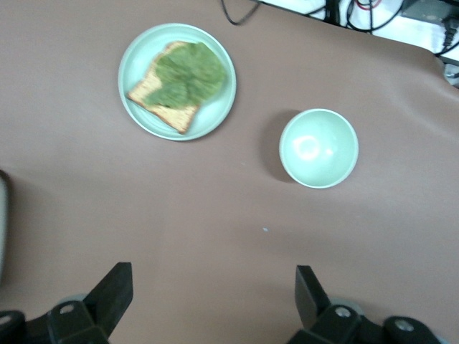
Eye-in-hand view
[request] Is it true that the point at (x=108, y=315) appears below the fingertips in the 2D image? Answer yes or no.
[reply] yes
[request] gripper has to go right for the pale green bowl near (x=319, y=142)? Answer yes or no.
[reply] yes
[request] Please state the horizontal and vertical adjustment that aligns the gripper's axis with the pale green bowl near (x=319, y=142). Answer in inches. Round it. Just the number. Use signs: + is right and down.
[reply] [7, -4]
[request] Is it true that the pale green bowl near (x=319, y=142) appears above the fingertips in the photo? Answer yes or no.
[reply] yes
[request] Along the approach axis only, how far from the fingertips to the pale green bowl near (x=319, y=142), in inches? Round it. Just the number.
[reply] 14
